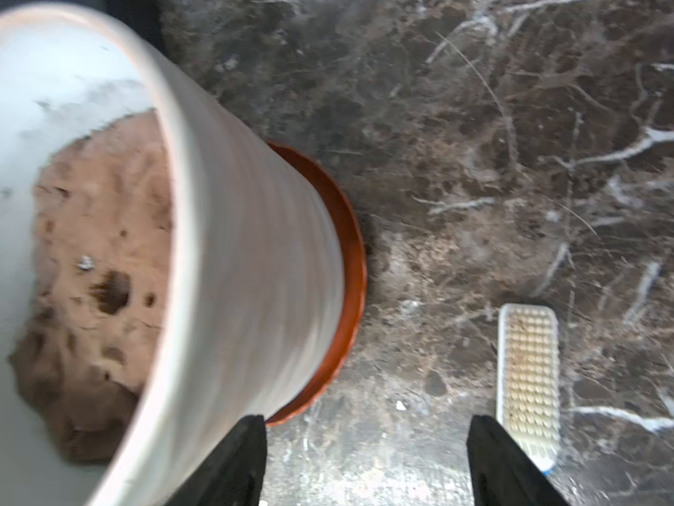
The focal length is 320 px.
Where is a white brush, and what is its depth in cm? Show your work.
Pixel: (527, 325)
Edge pixels: (497, 388), (557, 388)
Apparent size = 557 − 497 = 60 px
True size ≈ 3.6 cm
Depth = focal length × true size ÷ apparent size = 320 × 3.6 ÷ 60 = 19.2 cm
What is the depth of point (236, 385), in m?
0.12
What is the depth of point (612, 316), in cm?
21.2
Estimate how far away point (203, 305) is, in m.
0.10
